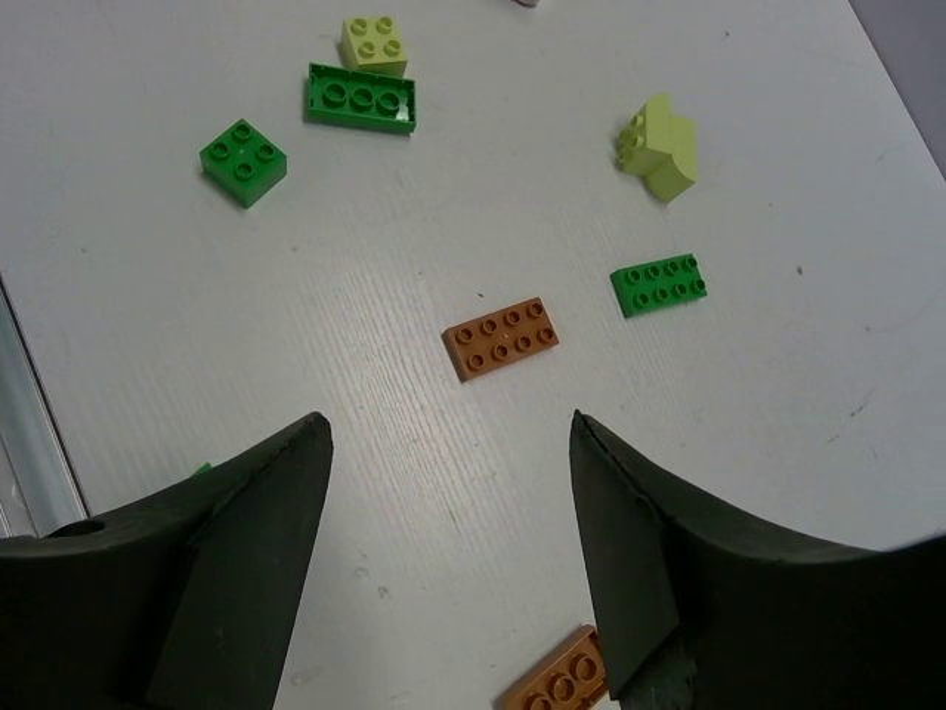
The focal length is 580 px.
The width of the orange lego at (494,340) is 3.1 centimeters.
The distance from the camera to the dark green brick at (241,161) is 30.3 centimeters.
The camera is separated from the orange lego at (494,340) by 33.9 centimeters.
